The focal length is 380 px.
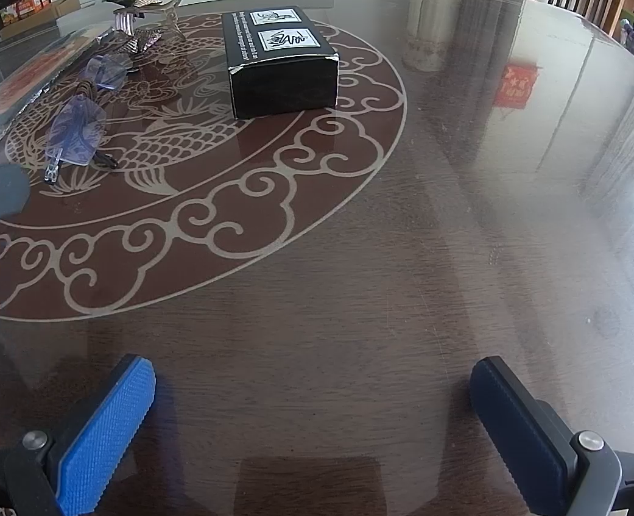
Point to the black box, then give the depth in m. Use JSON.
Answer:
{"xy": [282, 61], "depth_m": 0.168}

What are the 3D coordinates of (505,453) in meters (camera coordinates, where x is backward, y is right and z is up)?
(-0.081, 0.050, -0.052)

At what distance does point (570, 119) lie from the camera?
0.212 metres

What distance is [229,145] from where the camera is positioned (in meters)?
0.178

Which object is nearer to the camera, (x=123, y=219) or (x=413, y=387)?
(x=413, y=387)

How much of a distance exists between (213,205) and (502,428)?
13.5 cm

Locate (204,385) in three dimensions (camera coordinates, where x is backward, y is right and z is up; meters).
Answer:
(-0.111, -0.035, -0.041)

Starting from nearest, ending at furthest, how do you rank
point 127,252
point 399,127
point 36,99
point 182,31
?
point 127,252 → point 399,127 → point 36,99 → point 182,31

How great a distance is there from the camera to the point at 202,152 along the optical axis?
0.175 meters

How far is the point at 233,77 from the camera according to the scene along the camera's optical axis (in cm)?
16.6

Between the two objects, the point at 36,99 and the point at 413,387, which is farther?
the point at 36,99

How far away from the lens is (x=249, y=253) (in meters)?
0.140

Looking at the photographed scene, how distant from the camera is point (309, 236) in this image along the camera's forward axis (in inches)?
5.71

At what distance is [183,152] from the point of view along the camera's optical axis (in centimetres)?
17.5

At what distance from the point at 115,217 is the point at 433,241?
0.452ft

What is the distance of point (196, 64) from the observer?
0.772 feet

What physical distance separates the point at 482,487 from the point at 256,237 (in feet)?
0.396

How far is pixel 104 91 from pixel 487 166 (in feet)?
0.840
